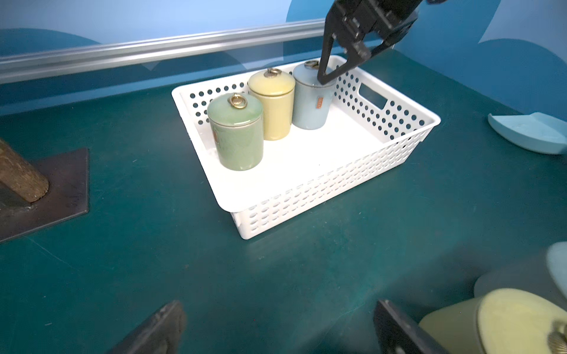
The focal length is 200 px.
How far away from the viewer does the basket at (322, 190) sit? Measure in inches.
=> 10.1 inches
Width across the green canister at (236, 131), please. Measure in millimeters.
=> 70 millimeters
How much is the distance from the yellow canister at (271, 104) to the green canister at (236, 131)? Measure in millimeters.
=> 87 millimeters
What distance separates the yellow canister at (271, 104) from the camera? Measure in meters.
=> 0.314 meters
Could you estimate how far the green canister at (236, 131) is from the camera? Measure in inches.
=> 10.3 inches
